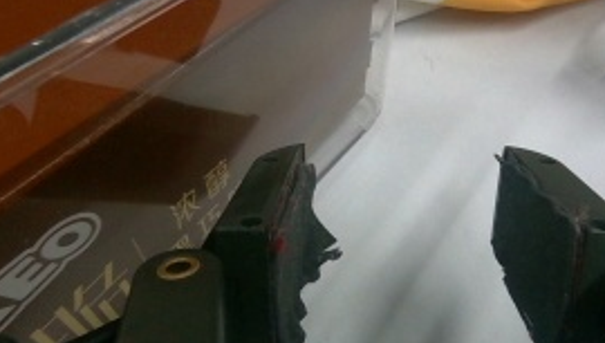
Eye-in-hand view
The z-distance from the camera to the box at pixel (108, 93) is 7.6 centimetres.
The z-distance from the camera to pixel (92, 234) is 8.3 centimetres.
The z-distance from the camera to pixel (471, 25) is 18.8 centimetres.
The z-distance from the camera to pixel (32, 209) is 7.1 centimetres.
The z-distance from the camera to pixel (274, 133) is 11.6 centimetres.
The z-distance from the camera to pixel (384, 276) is 12.5 centimetres.
